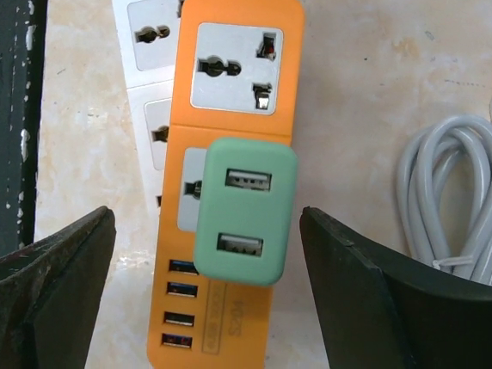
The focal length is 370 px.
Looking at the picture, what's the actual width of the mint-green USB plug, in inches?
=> 1.0
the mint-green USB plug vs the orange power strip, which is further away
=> orange power strip
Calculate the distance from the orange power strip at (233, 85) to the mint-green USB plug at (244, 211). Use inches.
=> 2.4
